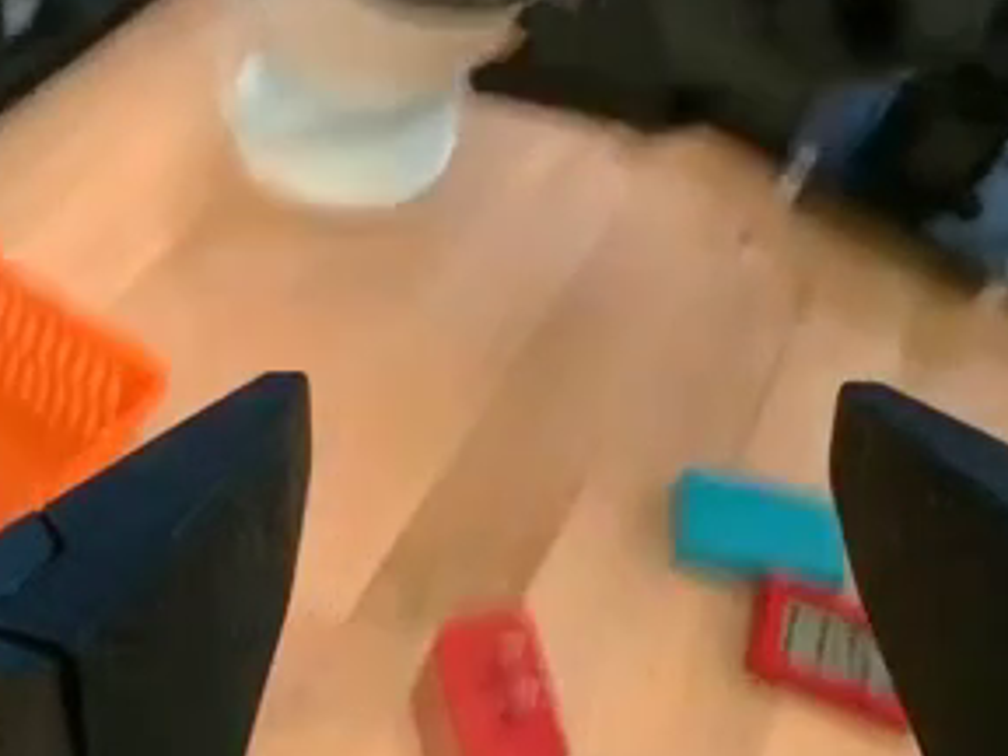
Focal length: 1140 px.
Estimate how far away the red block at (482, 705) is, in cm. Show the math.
Physical size ~ 3.5 cm
Edge pixels: (432, 710), (554, 699)
Size in the image = sqrt((554 - 432)**2 + (710 - 699)**2) = 122 px
Distance = focal length * physical size / size in the image = 1140 * 3.5 / 122 = 32.7 cm
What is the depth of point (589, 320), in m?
0.479
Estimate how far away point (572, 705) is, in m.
0.372
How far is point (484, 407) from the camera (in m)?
0.441
